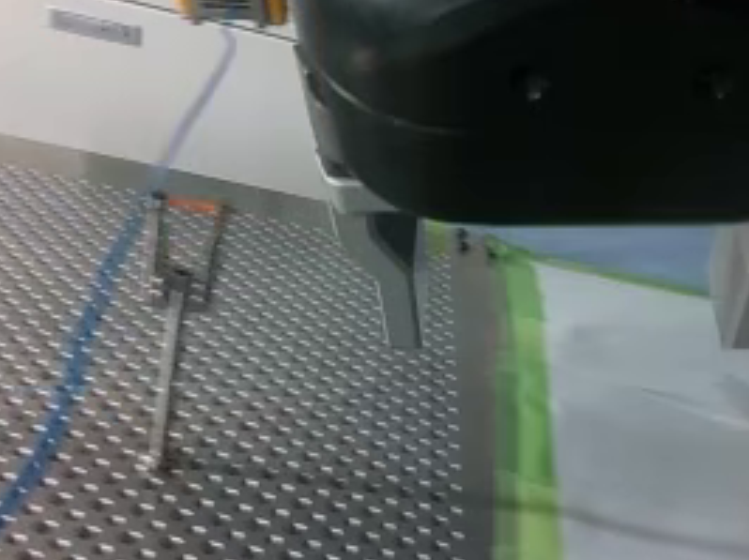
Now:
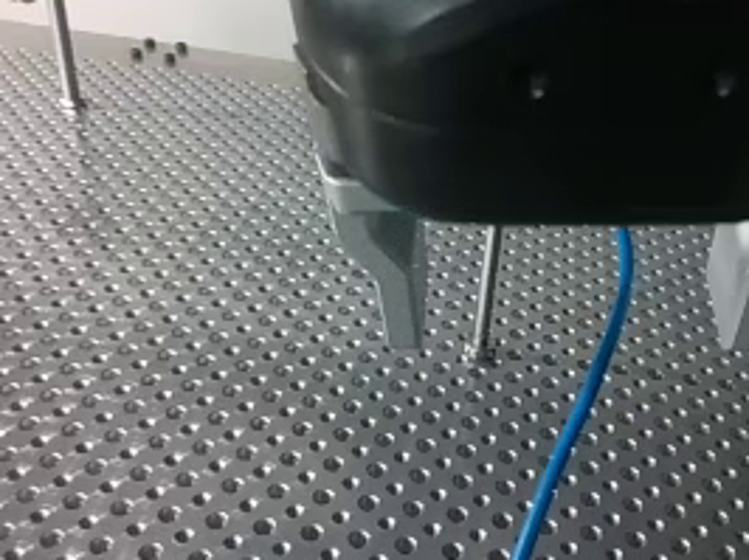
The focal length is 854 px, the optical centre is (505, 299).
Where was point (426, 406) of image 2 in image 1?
[86, 520]
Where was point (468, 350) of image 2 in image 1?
[145, 459]
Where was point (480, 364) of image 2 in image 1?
[155, 474]
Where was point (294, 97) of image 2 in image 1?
[25, 180]
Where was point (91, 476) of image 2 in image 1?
out of view
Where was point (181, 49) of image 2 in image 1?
out of view
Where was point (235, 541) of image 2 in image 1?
out of view
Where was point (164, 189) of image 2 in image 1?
out of view
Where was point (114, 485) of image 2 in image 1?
out of view
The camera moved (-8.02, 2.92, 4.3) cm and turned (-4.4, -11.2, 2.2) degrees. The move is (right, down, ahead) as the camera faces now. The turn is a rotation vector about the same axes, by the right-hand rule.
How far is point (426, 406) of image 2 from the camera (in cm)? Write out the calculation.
In image 1: (86, 520)
Lens distortion: small
Without the rotation = (86, 520) rotated by (4.4, 11.2, -2.2) degrees = (289, 450)
Parallax in x = 289 − 426 = -137 px
Pixels from centre = 289 − 505 = -216 px
Depth = (focal length × move right − pixels from centre × move ahead) ÷ parallax = (854 × (-8.02) − (-216) × 4.3) ÷ (-137) = (-6849.08 − (-928.8)) ÷ (-137) = -5920.28 ÷ (-137) = 43.2 cm
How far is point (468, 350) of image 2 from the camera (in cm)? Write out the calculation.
In image 1: (145, 459)
Lens distortion: small
Without the rotation = (145, 459) rotated by (4.4, 11.2, -2.2) degrees = (336, 394)
Parallax in x = 336 − 468 = -132 px
Pixels from centre = 336 − 505 = -169 px
Depth = (focal length × move right − pixels from centre × move ahead) ÷ parallax = (854 × (-8.02) − (-169) × 4.3) ÷ (-132) = (-6849.08 − (-726.7)) ÷ (-132) = -6122.38 ÷ (-132) = 46.4 cm
